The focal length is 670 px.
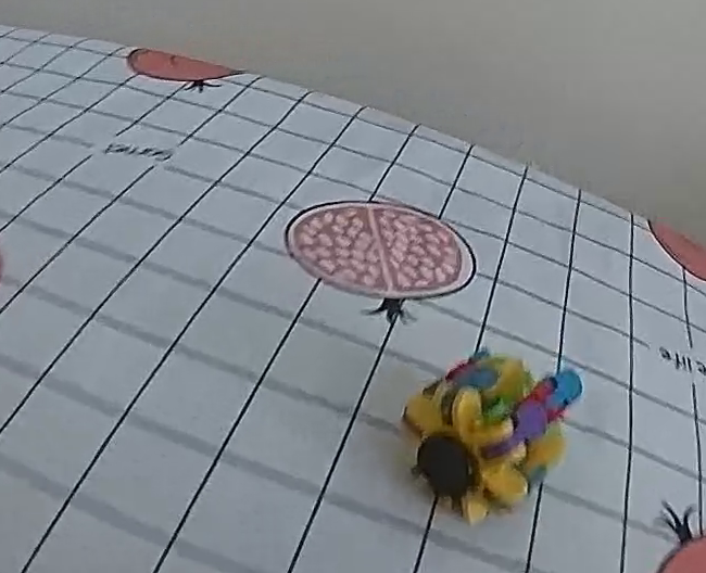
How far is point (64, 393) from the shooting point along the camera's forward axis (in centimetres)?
17.5

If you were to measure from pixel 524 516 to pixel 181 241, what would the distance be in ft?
0.49

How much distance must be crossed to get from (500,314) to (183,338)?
0.11 metres

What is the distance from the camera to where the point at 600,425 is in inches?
8.15

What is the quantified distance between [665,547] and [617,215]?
188 mm

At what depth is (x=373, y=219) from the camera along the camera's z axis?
26.8cm

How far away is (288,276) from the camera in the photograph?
0.758ft

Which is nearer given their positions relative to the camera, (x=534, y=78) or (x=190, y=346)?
(x=190, y=346)

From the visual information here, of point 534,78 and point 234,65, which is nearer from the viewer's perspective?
point 534,78

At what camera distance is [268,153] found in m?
0.29

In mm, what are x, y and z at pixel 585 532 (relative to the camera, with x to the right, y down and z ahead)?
(68, 68, 174)

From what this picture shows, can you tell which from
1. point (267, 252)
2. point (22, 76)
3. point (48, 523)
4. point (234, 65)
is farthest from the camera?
point (234, 65)

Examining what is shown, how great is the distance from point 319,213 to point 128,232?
0.245ft

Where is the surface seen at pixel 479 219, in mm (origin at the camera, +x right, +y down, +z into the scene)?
(54, -30, 285)

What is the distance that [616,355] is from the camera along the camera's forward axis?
0.775 feet

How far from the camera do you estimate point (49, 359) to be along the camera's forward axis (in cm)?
18.3

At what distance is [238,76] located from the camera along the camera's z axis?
349 mm

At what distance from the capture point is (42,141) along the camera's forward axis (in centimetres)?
27.4

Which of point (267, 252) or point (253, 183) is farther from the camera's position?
point (253, 183)

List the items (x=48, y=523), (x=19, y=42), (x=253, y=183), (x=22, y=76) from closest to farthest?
(x=48, y=523) < (x=253, y=183) < (x=22, y=76) < (x=19, y=42)

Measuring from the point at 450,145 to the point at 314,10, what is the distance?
146 millimetres

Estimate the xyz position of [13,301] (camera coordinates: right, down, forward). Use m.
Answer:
(-0.110, 0.001, 0.199)

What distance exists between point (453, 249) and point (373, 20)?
0.660 feet
